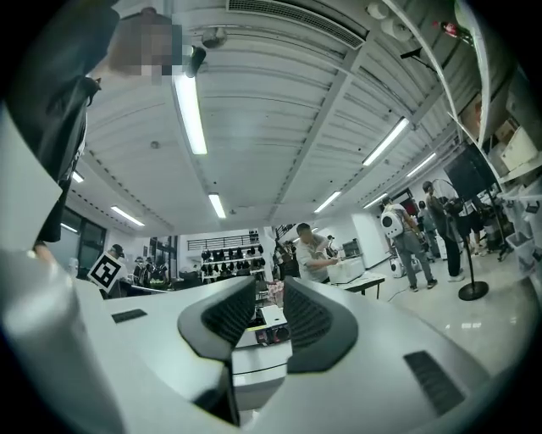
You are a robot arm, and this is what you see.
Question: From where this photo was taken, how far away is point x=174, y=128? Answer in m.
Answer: Measured from the camera, point x=174, y=128 is 1.157 metres away.

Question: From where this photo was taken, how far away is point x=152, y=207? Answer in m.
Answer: Measured from the camera, point x=152, y=207 is 2.707 metres away.

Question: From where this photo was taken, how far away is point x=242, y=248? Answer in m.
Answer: Measured from the camera, point x=242, y=248 is 3.939 metres away.

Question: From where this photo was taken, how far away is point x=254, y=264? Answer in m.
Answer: Measured from the camera, point x=254, y=264 is 3.844 metres away.

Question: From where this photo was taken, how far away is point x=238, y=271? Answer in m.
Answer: Measured from the camera, point x=238, y=271 is 2.392 metres away.

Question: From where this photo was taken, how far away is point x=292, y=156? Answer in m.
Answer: Measured from the camera, point x=292, y=156 is 2.314 metres away.

